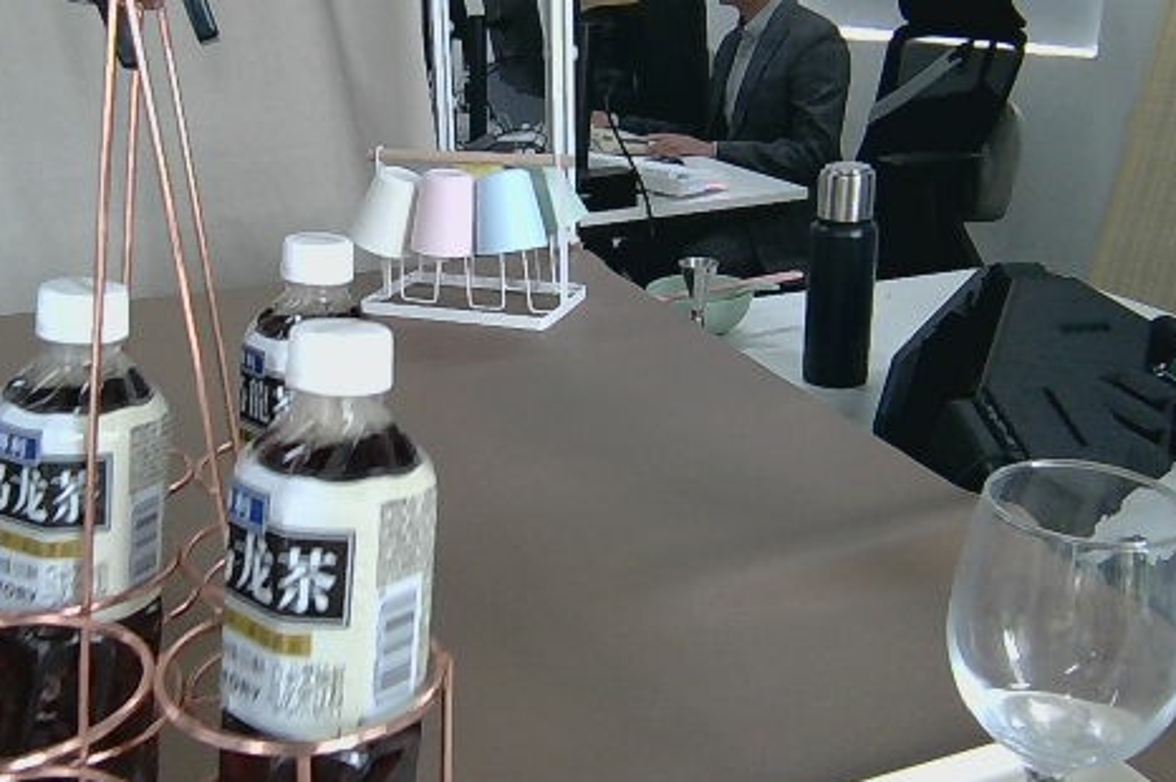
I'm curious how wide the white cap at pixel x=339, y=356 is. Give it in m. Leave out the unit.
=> 0.028
